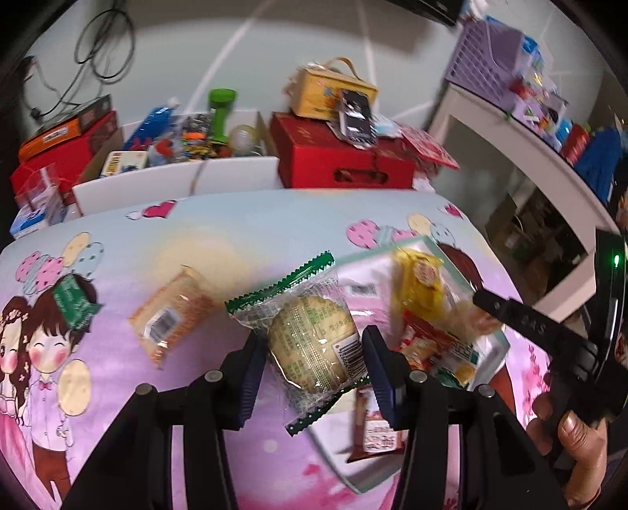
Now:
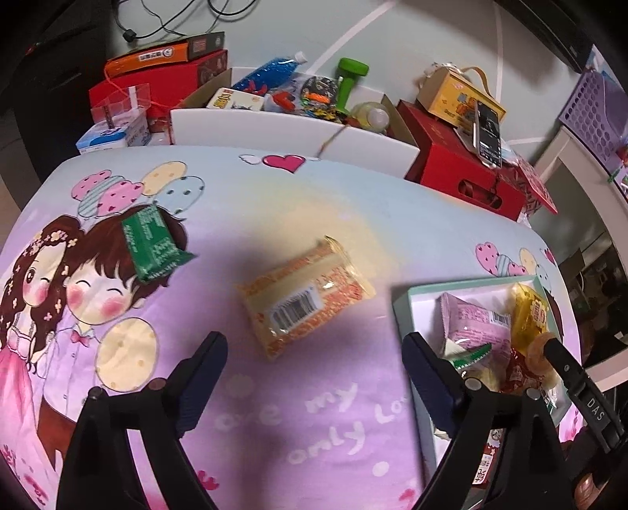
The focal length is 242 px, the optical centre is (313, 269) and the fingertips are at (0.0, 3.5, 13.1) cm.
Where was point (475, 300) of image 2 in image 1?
[346, 279]
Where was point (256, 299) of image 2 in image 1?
[137, 325]
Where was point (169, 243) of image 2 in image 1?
[84, 300]
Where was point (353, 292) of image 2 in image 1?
[203, 303]
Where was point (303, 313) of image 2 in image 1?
[168, 327]
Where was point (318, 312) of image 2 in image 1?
[180, 324]
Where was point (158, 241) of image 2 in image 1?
[77, 300]
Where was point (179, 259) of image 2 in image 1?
[92, 310]
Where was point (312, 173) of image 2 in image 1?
[182, 212]
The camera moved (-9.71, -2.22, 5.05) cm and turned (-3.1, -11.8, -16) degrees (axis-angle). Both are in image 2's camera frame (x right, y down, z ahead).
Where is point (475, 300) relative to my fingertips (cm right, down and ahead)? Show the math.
Same point in image 1: (346, 279)
Lens distortion: too large to triangulate
Depth ≈ 24.4 cm
Right of the camera ≈ 19.7 cm
Down from the camera ≈ 3.7 cm
From the fingertips = (right, down, depth) - fingertips = (19.7, 3.7, 24.4) - (0.0, 3.5, 13.1) = (19.7, 0.2, 11.3) cm
Is that point where the fingertips would close? no
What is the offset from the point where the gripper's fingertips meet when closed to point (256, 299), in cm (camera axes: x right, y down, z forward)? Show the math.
Same point in image 1: (137, 325)
Lens distortion: too large to triangulate
Depth ≈ 16.8 cm
Right of the camera = (x - centre x) * depth / focal length = (256 - 313) * 16.8 / 242 = -4.0 cm
Down from the camera = (y - centre y) * depth / focal length = (299 - 269) * 16.8 / 242 = 2.1 cm
From the fingertips = (right, down, depth) - fingertips = (-4.0, 2.1, 16.8) - (0.0, 3.5, 13.1) = (-4.0, -1.4, 3.7) cm
Is that point where the fingertips would close? no
